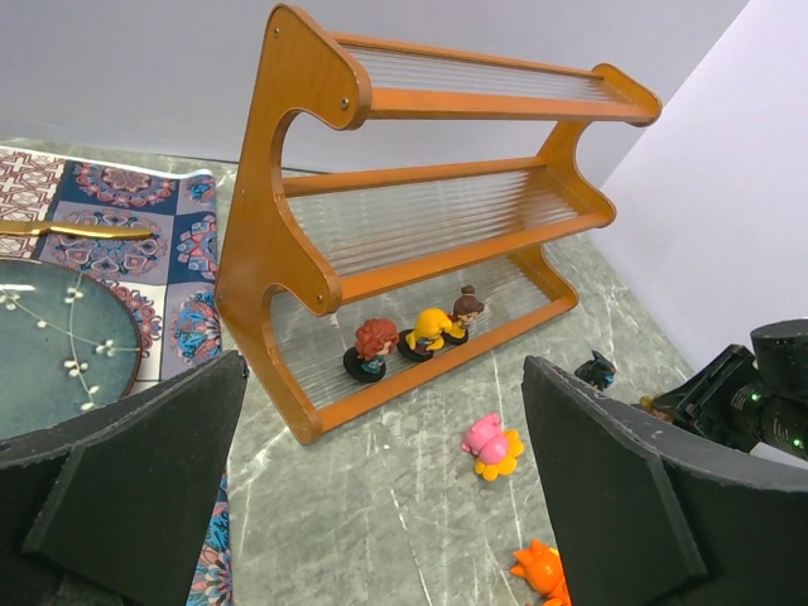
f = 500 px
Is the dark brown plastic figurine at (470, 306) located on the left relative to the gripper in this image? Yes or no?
no
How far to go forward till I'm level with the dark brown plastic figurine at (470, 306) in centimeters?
Roughly 28.4 centimeters.
